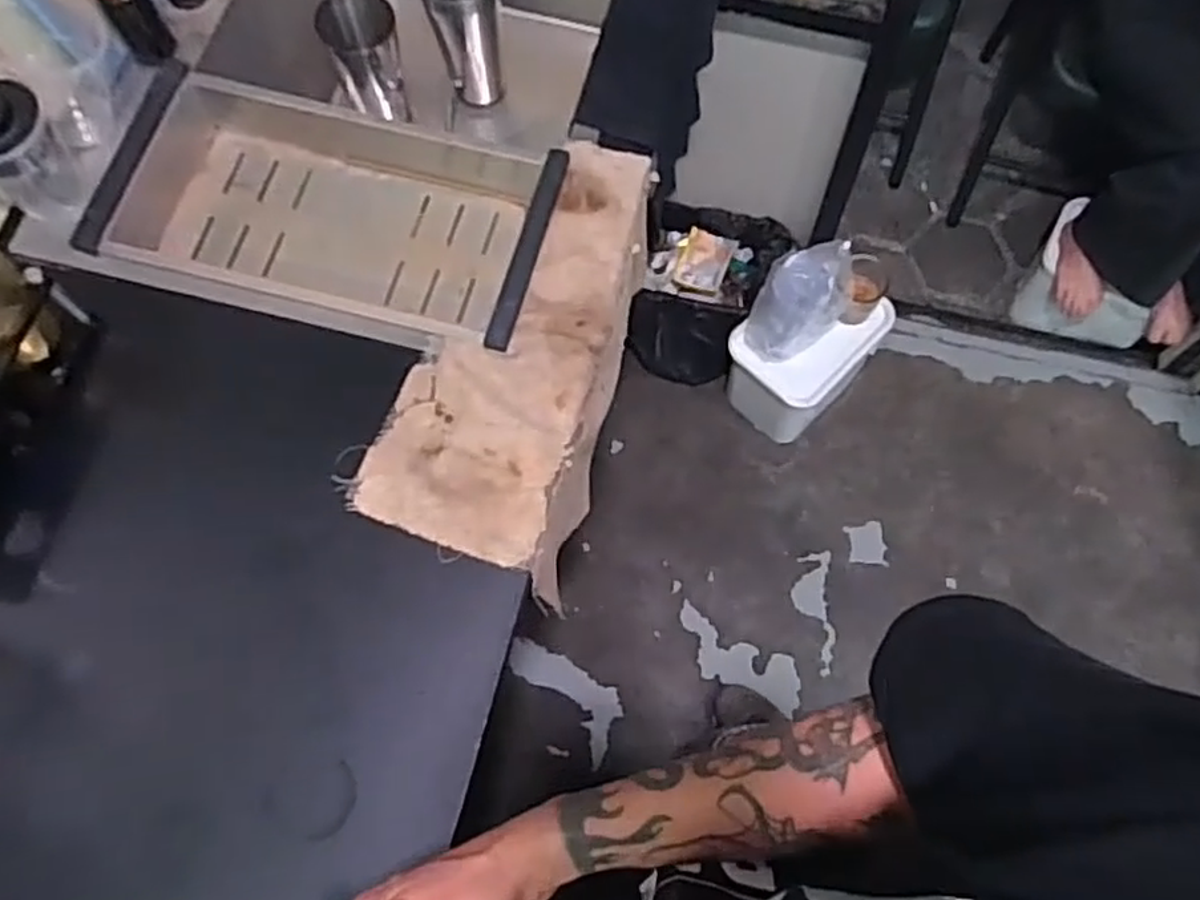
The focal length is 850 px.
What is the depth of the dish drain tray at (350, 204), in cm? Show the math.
Edges: (109, 165), (539, 260)
Real span ≈ 41.0 cm
Span in the image = √((539 - 109)² + (260 - 165)²) = 440 px
Depth = focal length · real span / span in the image = 850 · 41.0 / 440 = 79.2 cm
